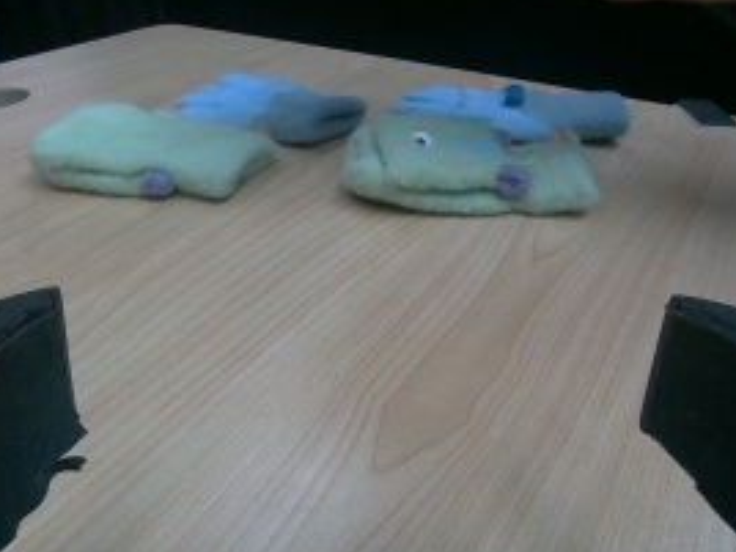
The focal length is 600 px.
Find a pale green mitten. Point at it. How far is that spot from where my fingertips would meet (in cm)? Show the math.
Where the fingertips would meet: at (352, 333), depth ~ 11.4 cm
Pale green mitten: at (119, 149), depth ~ 29.3 cm
Ahead = object depth - fingertip depth = 29.3 - 11.4 = 17.9 cm
Right of the fingertips ~ -9.9 cm
Down from the fingertips ~ -7.9 cm
Distance = sqrt(ahead**2 + right**2 + down**2) = sqrt(17.9**2 + (-9.9)**2 + (-7.9)**2) = 21.9 cm
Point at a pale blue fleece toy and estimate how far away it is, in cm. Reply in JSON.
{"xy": [525, 113], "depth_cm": 35.1}
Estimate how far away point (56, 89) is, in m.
0.44
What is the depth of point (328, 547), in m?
0.14
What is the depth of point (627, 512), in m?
0.15
